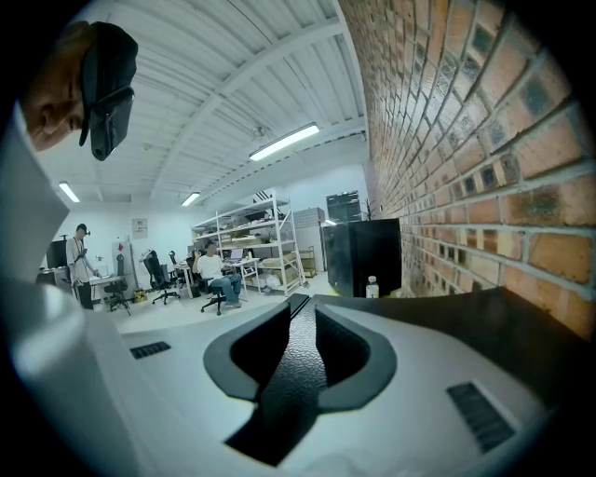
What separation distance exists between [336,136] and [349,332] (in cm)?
285.0

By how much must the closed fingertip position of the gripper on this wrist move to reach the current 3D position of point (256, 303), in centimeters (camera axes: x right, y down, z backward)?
(-78.5, 122.7, -229.1)

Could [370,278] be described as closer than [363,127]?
Yes

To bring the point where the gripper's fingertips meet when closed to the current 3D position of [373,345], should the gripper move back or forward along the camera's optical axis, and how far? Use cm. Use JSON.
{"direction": "back", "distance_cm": 6.0}

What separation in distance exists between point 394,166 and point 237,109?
2.06 metres

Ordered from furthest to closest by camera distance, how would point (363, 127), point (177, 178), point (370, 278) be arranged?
point (177, 178), point (363, 127), point (370, 278)

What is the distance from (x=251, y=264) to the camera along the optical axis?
2.87 metres

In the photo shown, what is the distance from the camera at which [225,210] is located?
12.967 feet

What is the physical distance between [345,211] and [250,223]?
261.4cm

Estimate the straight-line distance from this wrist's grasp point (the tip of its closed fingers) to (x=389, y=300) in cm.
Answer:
18.2

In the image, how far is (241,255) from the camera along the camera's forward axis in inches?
114.18

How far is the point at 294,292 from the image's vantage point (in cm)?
274.5

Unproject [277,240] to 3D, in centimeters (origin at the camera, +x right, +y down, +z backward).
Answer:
(-43.6, 12.4, -274.1)

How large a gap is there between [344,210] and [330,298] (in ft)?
12.90

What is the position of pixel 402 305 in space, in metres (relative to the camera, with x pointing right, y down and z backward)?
(0.156, 0.106, -0.169)

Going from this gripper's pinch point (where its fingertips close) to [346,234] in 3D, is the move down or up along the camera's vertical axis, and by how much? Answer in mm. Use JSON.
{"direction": "up", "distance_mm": 55}

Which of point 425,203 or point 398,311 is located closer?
point 398,311

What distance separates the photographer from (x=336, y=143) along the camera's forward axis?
8.098 feet

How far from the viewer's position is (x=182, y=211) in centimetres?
366.9

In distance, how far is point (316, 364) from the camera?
10.2 cm

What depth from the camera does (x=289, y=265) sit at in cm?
288.2

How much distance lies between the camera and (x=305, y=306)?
0.21m

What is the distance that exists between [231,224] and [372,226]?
3.47 m

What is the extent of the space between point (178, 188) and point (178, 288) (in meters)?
2.78

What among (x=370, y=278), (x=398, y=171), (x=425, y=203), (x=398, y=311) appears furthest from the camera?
(x=398, y=171)

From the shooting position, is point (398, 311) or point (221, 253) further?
point (221, 253)

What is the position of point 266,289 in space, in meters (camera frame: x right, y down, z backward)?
(-0.679, 1.152, -2.797)
